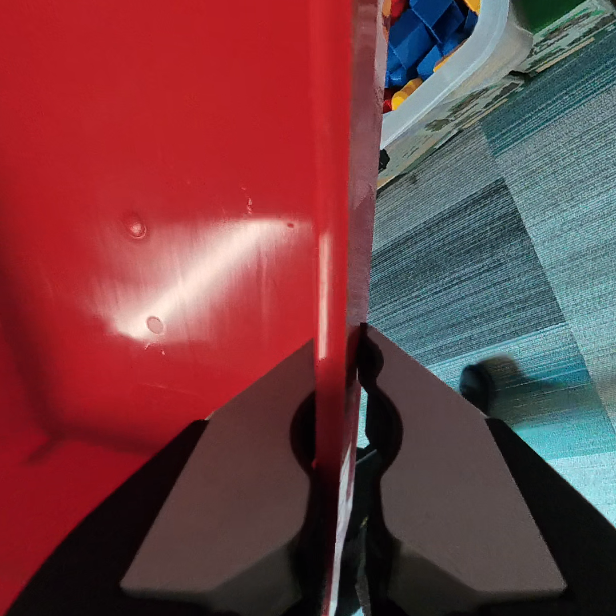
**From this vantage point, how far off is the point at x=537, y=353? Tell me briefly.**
That's 1382 millimeters.

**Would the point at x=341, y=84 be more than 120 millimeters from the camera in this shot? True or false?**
false

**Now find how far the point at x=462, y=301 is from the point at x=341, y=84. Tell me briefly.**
That's roughly 1505 millimeters.

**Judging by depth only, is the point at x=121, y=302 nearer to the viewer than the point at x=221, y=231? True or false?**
false

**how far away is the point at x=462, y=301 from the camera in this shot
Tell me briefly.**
Around 1492 millimeters.

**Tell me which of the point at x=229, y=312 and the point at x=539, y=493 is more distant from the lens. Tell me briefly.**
The point at x=229, y=312 is further.

